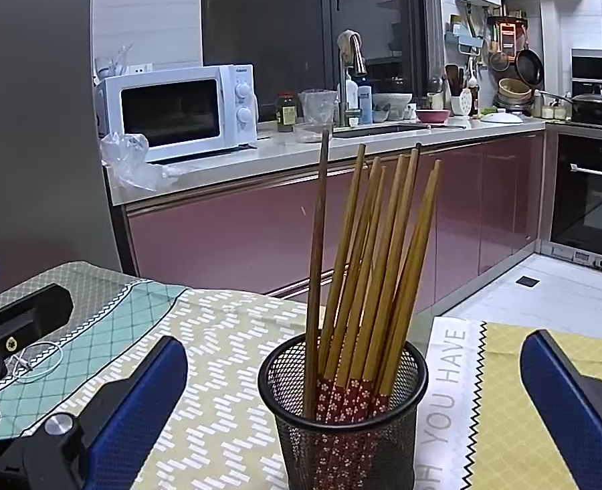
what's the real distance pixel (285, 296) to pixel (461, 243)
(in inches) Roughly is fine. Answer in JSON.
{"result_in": 35}
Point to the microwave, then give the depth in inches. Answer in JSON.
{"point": [181, 110], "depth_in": 42}
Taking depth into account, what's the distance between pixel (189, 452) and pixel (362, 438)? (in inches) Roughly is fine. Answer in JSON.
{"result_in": 6}
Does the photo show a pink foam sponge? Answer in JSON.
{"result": false}
